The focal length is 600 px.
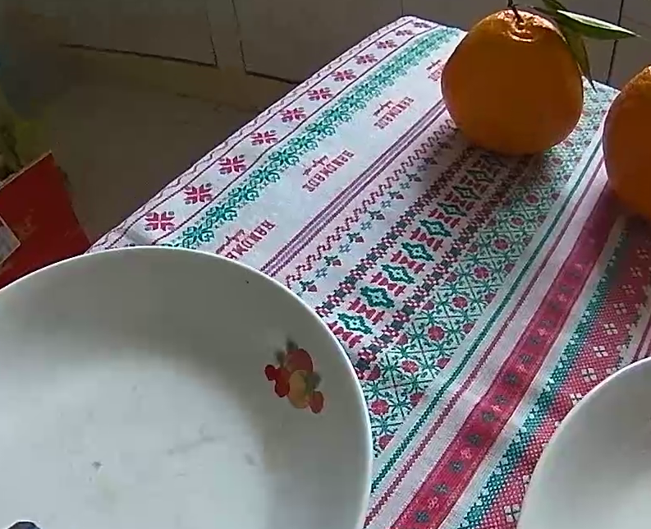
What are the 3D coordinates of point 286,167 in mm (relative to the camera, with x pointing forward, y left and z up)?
(327, 20, 52)

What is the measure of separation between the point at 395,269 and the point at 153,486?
14.4 cm

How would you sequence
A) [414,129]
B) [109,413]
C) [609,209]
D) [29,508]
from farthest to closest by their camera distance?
[414,129]
[609,209]
[109,413]
[29,508]

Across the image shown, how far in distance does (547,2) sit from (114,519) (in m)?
0.31

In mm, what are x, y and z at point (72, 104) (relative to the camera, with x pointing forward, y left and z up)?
(1521, 655, 457)

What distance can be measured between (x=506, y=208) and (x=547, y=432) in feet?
0.42

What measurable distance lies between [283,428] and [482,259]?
0.429 ft

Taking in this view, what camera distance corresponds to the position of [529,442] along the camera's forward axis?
21.7 cm

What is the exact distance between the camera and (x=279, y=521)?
190 millimetres

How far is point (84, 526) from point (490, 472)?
15.0cm

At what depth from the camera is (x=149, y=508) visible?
19.7 centimetres

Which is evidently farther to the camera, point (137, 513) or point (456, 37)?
point (456, 37)

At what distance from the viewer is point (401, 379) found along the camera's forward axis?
23.7cm

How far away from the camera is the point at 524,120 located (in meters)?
0.31

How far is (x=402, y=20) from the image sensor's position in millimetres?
462

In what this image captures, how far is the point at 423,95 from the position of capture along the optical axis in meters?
0.38

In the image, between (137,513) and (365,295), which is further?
(365,295)

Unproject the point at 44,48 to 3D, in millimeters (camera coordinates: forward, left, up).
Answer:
(1587, 777, 670)

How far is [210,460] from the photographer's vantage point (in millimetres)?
211

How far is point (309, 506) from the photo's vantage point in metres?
0.19

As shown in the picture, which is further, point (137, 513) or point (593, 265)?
point (593, 265)

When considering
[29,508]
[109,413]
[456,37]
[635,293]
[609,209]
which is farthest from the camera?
[456,37]
